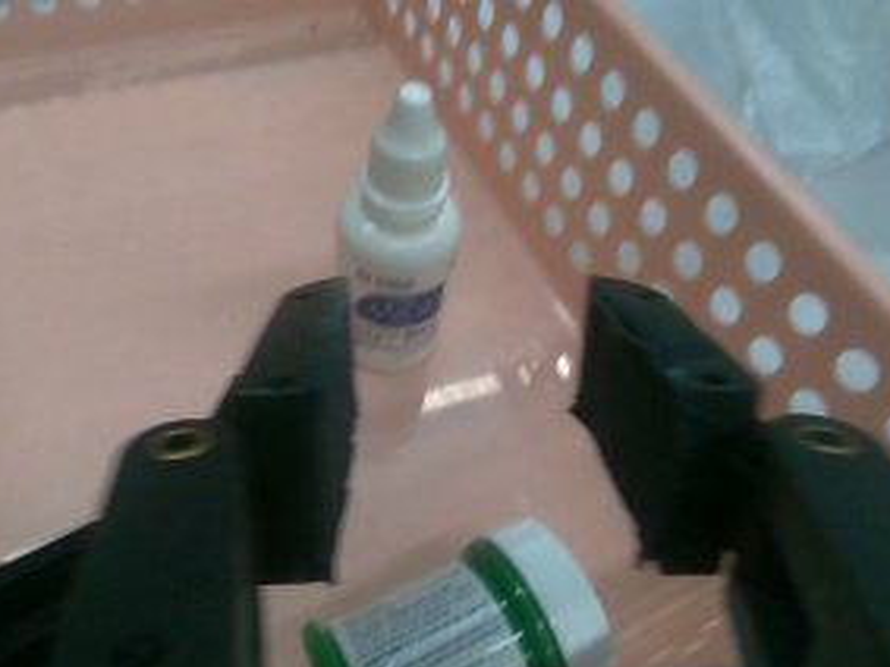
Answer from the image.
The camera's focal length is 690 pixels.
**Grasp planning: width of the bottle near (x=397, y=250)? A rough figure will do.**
3 cm

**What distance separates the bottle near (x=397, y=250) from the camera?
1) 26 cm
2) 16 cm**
2

